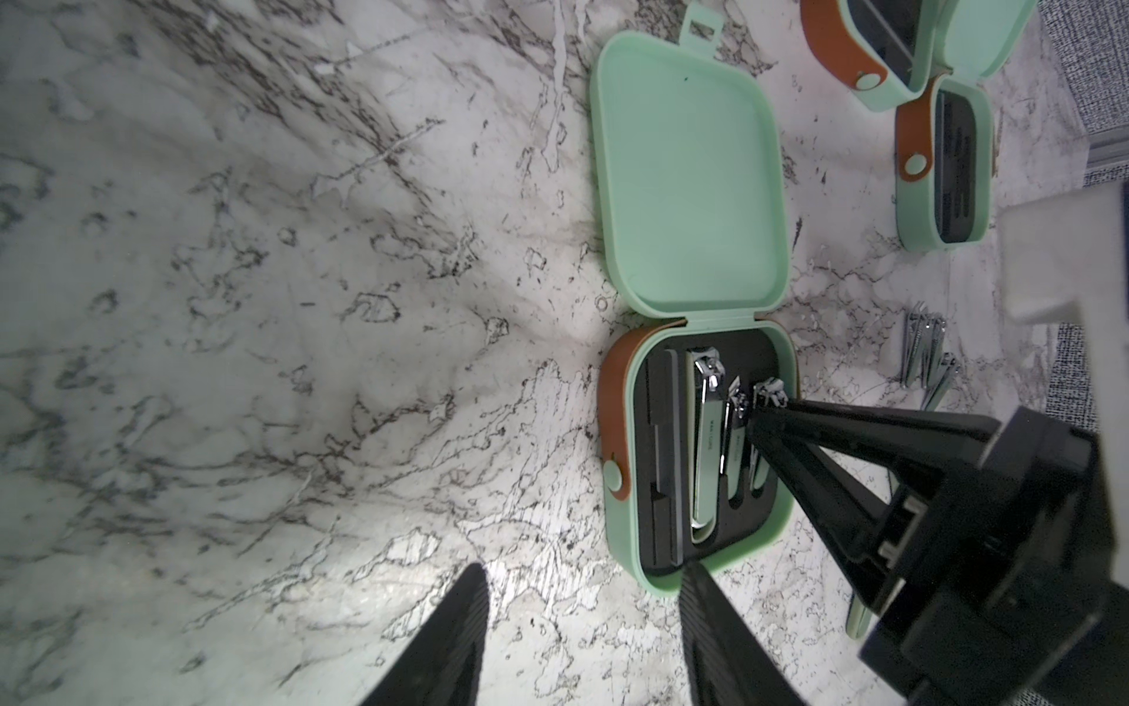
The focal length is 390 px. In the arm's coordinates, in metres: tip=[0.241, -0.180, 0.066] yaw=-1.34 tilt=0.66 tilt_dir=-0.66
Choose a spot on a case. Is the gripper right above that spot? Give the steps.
Case: at (684, 126)
Spot straight below the gripper: (495, 498)
Offset right in the picture: about 0.089 m
Offset up in the picture: about 0.141 m
Picture right, in the arm's axes = (cos(yaw), sin(yaw)) = (cos(-1.34), sin(-1.34)) = (0.229, -0.973)
Picture up, in the arm's axes = (-sin(yaw), cos(yaw)) = (0.973, 0.229)
Move = offset right * picture right + offset up * picture up = 0.089 * (0.229, -0.973) + 0.141 * (0.973, 0.229) = (0.158, -0.054) m
Goal = tip + move = (0.241, -0.180) + (0.158, -0.054) = (0.399, -0.234) m
Distance to move = sqrt(0.158^2 + (-0.054)^2) = 0.167 m
Lined up (within 0.02 m)? 0.167 >= 0.02, so no
